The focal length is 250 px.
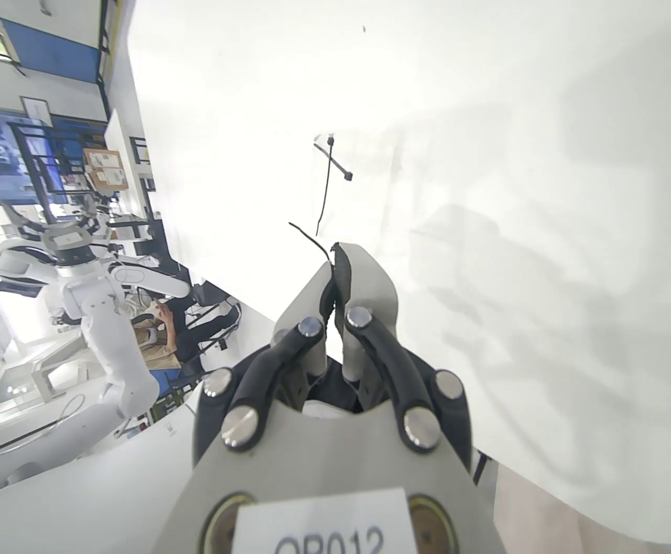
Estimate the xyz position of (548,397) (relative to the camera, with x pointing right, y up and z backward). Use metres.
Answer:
(0.115, -0.073, -0.130)

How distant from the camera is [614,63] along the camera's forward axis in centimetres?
8.9

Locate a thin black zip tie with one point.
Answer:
(331, 141)

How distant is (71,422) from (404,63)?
2.902 ft

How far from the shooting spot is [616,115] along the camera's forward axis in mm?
92

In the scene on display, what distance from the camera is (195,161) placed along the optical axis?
434mm

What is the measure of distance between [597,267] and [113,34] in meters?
4.627

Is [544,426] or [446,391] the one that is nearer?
[446,391]

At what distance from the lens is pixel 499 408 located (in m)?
0.150

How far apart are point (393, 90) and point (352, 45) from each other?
5.4 centimetres

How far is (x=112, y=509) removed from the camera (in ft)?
1.031

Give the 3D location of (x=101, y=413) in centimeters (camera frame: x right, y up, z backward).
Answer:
(-59.2, -36.7, -56.6)

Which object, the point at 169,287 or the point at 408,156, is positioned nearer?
the point at 408,156

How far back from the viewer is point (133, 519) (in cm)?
31.1

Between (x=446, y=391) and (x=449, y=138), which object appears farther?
(x=449, y=138)

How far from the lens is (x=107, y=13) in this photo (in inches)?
99.66

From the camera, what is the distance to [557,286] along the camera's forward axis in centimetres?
11.7

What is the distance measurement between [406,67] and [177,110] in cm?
49.0
